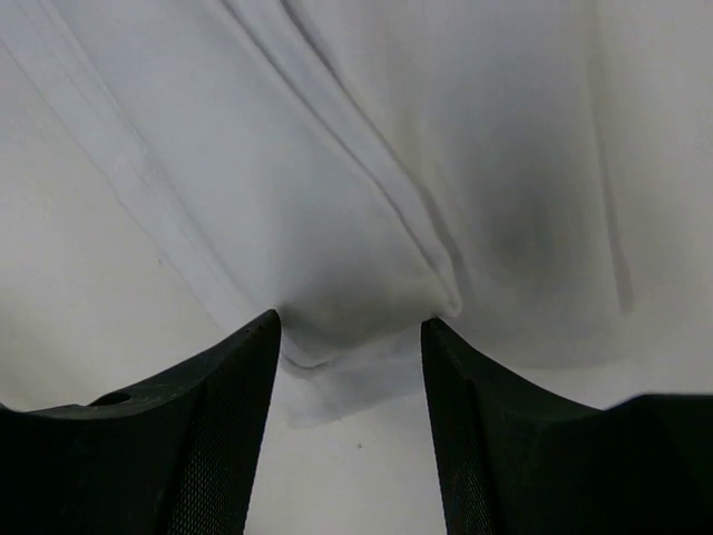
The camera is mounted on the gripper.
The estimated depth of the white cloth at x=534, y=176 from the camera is 13.6 centimetres.
